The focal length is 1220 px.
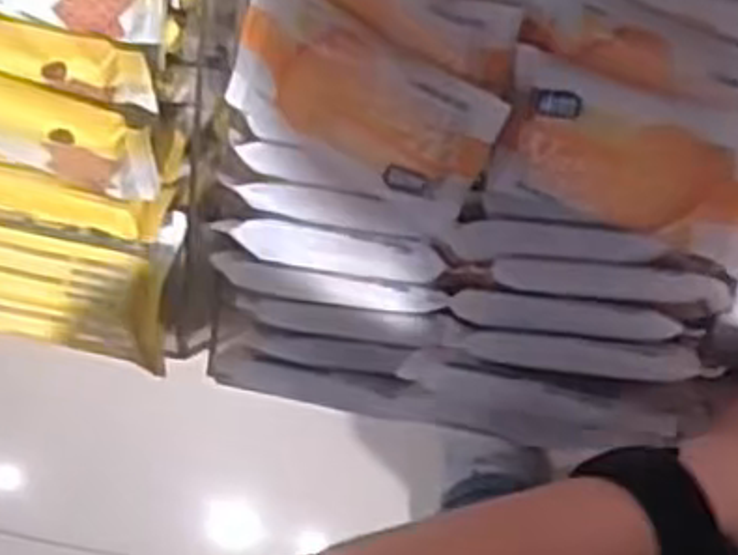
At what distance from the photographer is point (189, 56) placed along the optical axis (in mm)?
528

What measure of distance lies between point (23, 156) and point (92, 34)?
60 mm

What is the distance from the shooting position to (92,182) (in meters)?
0.51

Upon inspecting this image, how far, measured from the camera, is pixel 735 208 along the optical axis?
0.47 meters

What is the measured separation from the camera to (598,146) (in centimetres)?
47.0

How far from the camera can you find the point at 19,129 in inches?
19.22

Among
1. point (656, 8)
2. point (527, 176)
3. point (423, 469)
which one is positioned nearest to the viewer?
point (656, 8)

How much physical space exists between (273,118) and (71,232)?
0.341 feet

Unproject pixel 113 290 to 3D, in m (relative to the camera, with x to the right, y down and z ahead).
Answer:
(-0.107, 0.006, 0.523)

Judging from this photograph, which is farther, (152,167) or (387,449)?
(387,449)

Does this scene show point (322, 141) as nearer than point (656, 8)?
No

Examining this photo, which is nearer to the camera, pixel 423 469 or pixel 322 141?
pixel 322 141

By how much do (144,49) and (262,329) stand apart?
130 mm

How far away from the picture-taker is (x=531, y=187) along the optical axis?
498mm

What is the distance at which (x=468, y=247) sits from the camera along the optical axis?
507 mm

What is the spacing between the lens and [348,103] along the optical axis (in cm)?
49.2

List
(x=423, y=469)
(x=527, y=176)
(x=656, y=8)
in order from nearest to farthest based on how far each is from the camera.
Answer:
(x=656, y=8)
(x=527, y=176)
(x=423, y=469)

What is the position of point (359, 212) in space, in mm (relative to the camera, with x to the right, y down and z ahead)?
(-4, -27, 515)

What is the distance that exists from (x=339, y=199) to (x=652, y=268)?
134 mm

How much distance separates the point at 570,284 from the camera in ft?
1.62

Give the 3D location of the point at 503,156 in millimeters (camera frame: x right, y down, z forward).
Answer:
(55, -50, 501)

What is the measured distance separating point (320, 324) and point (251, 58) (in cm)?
11.6

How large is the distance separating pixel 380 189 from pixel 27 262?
0.16 m
